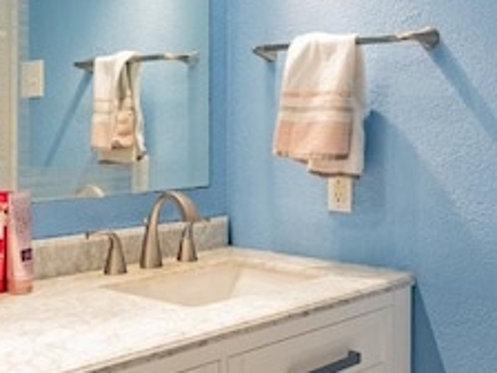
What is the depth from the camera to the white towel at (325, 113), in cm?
168.1
